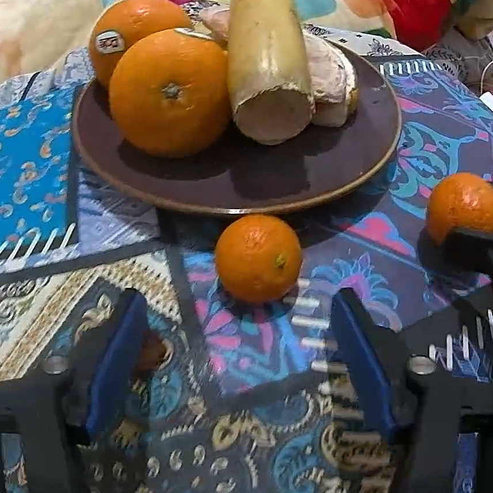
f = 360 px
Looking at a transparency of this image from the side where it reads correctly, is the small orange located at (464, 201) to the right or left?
Right.
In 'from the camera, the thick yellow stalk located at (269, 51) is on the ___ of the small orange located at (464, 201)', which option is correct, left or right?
Left.
